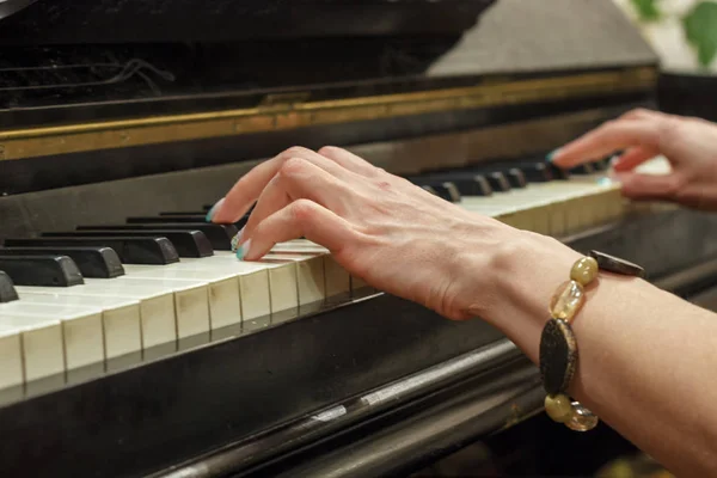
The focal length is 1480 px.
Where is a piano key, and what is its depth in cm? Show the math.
Pixel: (115, 243)
Opposite edges: (6, 239), (178, 255)
Span in the image = sqrt((178 - 6)^2 + (255 - 239)^2) = 173 px
True span: about 8.1 cm
Distance = focal length * true span / span in the image = 1480 * 8.1 / 173 = 69.3 cm
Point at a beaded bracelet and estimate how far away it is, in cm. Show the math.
Pixel: (567, 342)
Opposite edges: (552, 418), (590, 251)
Span in the image = sqrt((590 - 552)^2 + (418 - 251)^2) = 171 px
True span: about 7.6 cm
Distance = focal length * true span / span in the image = 1480 * 7.6 / 171 = 65.8 cm
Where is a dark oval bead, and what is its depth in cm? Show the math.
Pixel: (557, 356)
Opposite edges: (556, 393), (558, 319)
Span in the image = sqrt((558 - 556)^2 + (393 - 319)^2) = 74 px
True span: about 3.3 cm
Distance = focal length * true span / span in the image = 1480 * 3.3 / 74 = 66.0 cm
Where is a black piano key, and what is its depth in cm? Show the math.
Pixel: (173, 236)
Opposite edges: (43, 233), (210, 244)
Span in the image = sqrt((210 - 43)^2 + (244 - 233)^2) = 167 px
True span: about 8.0 cm
Distance = focal length * true span / span in the image = 1480 * 8.0 / 167 = 70.9 cm
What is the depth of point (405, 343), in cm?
73.3
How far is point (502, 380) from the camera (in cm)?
79.8
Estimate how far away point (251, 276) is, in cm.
65.7
